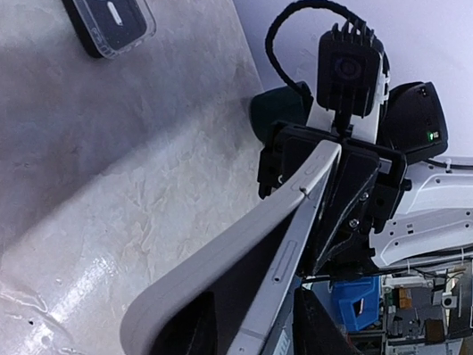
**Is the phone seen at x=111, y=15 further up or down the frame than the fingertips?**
up

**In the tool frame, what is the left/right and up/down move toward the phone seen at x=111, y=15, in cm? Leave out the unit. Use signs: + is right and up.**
[-11.2, 8.5]

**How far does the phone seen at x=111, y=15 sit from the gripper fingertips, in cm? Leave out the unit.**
23.3

